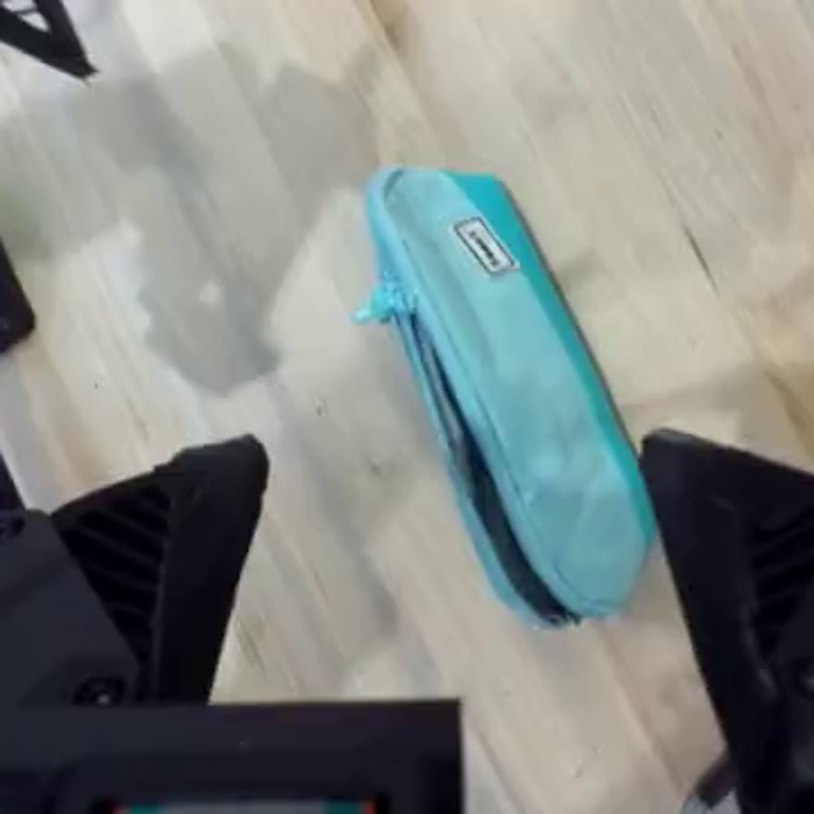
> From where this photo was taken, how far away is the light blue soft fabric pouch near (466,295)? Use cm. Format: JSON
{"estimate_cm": 37.4}
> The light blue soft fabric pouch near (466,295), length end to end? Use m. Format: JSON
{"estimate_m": 0.232}
